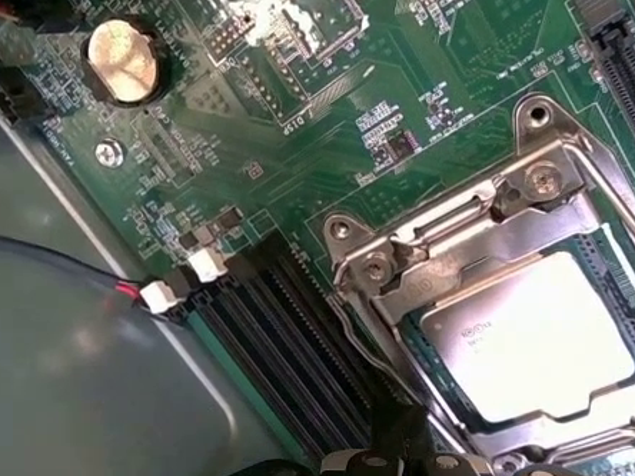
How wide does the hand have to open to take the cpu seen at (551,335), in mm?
43

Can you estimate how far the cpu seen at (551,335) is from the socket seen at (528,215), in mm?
32

